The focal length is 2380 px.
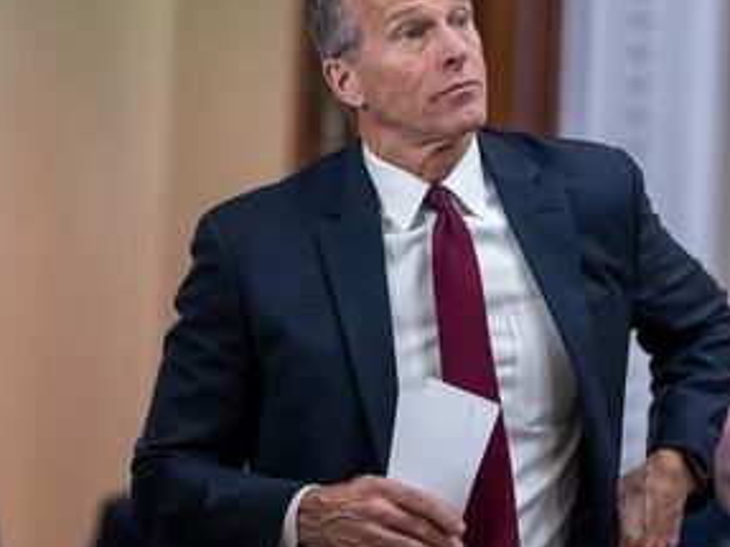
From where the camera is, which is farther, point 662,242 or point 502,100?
point 502,100

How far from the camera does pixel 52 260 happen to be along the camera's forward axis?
860cm

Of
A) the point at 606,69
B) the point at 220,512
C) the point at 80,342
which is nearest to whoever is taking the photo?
the point at 220,512

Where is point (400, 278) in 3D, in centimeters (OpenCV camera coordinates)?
(5, 1, 308)

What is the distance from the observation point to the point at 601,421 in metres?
3.00

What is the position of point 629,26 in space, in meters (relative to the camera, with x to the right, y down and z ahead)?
(0.69, -0.64, 6.17)

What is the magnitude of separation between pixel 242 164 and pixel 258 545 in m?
5.89

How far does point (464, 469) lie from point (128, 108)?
6.18m

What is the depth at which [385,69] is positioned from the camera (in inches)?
121

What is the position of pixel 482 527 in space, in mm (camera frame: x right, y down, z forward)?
(146, 317, 2966)

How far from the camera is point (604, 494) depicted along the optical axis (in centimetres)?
298

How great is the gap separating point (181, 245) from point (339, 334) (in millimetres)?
5849

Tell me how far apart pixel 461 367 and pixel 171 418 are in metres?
0.38

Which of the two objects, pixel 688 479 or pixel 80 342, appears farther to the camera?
pixel 80 342

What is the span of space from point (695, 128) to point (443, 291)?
3.25m

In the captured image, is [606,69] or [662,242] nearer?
[662,242]

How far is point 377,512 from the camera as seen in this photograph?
2.80m

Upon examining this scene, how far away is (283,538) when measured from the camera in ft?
9.63

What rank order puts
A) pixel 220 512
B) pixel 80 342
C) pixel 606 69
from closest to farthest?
pixel 220 512 → pixel 606 69 → pixel 80 342

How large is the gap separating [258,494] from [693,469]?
55 cm

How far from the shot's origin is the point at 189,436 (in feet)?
10.00

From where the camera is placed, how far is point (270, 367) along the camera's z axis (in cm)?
302

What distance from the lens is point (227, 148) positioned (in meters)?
8.76
